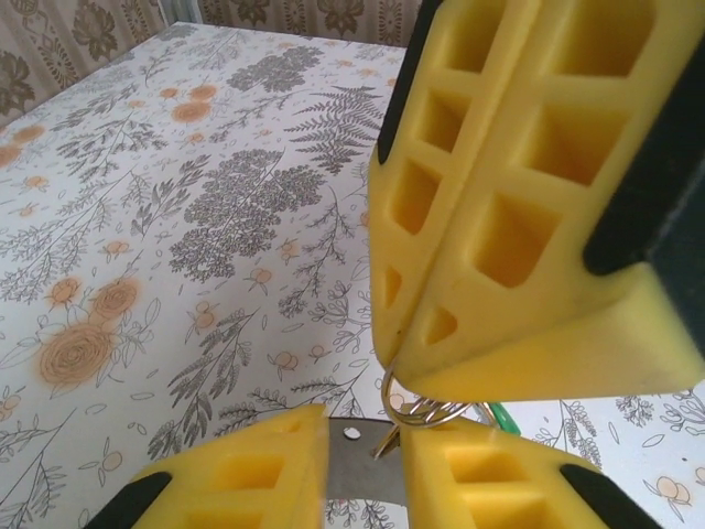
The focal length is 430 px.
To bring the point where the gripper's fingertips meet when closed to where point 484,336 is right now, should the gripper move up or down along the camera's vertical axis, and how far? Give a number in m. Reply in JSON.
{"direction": "up", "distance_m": 0.026}

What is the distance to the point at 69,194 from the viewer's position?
14.19 inches

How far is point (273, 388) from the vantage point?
0.788 ft

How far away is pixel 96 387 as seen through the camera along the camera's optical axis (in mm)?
243

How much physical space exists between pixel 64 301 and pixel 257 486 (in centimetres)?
28.2

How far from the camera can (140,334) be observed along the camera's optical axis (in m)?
0.266

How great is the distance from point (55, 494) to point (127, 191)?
0.777ft

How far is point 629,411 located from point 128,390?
0.274 metres

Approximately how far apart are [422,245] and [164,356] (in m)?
0.235

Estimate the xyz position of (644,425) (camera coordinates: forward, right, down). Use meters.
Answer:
(0.219, 0.149, 0.083)

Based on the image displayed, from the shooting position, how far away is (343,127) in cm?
41.6

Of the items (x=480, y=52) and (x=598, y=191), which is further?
(x=480, y=52)

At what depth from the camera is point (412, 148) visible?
0.070 metres

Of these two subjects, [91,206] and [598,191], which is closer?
[598,191]

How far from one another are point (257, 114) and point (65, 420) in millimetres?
320

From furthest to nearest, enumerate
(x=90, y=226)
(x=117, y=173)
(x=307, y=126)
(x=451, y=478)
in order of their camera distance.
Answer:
(x=307, y=126), (x=117, y=173), (x=90, y=226), (x=451, y=478)

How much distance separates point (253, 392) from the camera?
23.9cm

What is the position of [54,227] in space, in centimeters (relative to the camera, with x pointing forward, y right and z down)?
(33.4, -23.7, -3.0)

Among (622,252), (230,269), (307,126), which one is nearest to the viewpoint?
(622,252)

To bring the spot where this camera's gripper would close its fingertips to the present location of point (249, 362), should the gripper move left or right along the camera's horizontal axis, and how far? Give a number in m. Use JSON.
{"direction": "left", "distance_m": 0.064}

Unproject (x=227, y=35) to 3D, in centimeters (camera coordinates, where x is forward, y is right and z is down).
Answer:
(57.5, -17.4, -31.0)

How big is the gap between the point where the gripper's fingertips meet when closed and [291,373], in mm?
160

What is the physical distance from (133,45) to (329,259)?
0.527 meters

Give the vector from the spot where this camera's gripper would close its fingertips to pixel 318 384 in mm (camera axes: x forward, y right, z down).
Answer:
(147, -23, 32)

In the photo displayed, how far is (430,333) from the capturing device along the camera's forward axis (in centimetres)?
6.1

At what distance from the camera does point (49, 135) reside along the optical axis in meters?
0.424

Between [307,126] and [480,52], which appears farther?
[307,126]
